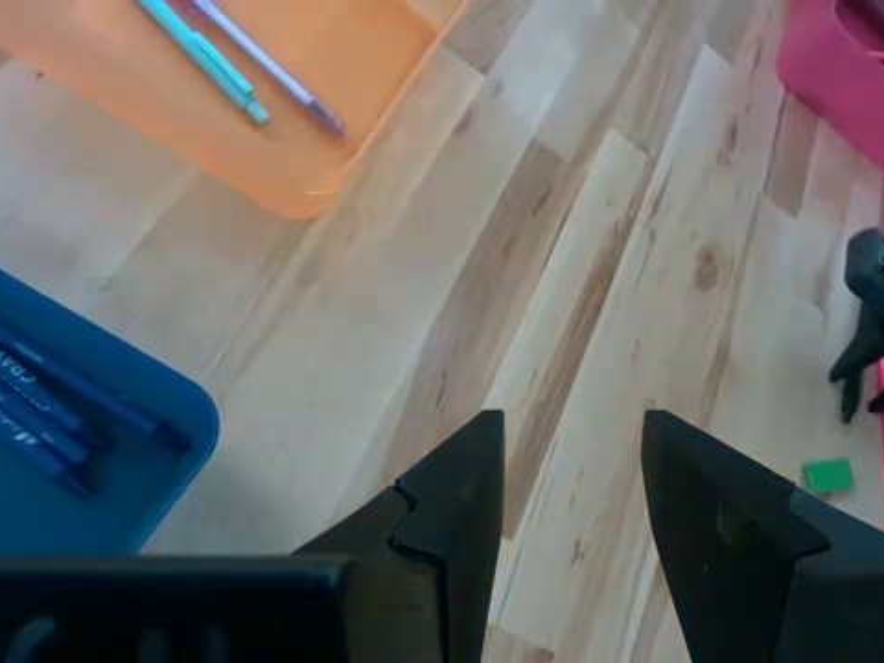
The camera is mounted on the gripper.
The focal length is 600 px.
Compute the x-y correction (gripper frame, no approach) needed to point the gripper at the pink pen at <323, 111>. Left by 4.8 inches, up by 2.4 inches.
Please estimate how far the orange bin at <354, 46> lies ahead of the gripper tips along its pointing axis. 11.2 inches.
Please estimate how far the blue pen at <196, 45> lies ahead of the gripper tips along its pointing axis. 9.0 inches.
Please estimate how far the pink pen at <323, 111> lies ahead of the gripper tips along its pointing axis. 9.5 inches.
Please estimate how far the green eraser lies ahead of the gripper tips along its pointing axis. 10.3 inches.
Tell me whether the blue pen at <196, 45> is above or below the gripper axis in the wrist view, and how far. Up by 3.6 inches.
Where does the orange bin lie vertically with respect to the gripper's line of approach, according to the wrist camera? Up by 3.8 inches.
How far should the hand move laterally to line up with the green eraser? Right by 7.7 inches.
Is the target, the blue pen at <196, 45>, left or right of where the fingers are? Left.
